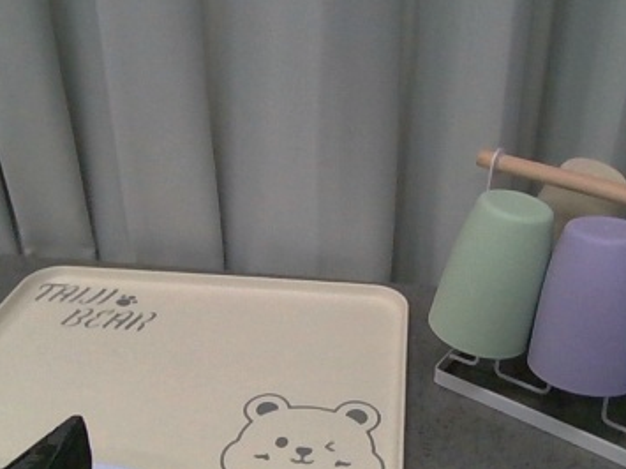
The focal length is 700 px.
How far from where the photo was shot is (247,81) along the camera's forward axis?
64.8cm

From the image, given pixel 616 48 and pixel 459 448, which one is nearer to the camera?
pixel 459 448

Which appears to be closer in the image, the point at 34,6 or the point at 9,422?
the point at 9,422

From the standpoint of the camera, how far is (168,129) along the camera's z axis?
669 mm

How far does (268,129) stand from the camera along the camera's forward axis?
662 mm

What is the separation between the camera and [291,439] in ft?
1.69

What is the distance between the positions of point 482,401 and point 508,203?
165 millimetres

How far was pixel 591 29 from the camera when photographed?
2.041ft

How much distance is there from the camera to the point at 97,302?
2.270 feet

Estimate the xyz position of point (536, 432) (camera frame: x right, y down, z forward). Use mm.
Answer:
(169, 150, 521)

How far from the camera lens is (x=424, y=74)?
25.56 inches

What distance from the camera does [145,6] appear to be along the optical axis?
614mm

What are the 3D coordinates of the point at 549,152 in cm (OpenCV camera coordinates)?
(22.7, -7.8, 68.1)

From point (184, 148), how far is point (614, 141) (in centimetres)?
39.7

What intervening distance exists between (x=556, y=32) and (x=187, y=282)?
0.42 m

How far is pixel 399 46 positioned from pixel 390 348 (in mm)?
265

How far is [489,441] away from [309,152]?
305 millimetres

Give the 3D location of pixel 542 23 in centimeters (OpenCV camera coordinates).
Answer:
(20.0, -18.3, 62.4)

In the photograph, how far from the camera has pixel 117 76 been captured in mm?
646

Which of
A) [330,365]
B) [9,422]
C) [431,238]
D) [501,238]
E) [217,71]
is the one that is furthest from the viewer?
[431,238]

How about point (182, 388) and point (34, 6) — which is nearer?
point (182, 388)

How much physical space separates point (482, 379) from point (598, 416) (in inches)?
3.61

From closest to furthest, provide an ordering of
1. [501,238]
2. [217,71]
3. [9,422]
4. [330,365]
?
[501,238]
[9,422]
[330,365]
[217,71]
